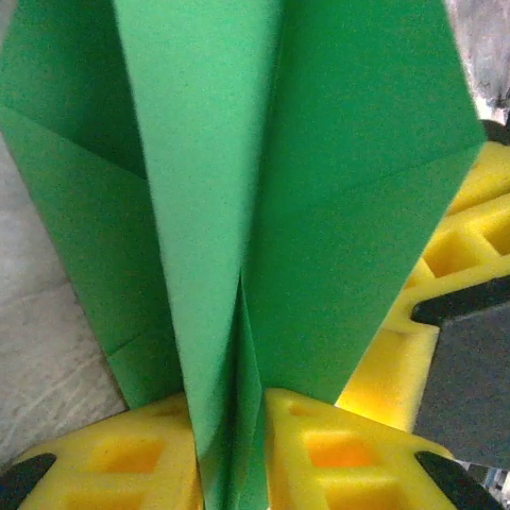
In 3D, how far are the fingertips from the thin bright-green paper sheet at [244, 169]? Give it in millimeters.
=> Roughly 57 millimeters.
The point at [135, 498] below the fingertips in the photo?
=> Yes.
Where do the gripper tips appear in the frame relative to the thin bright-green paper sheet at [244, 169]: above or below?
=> Below.
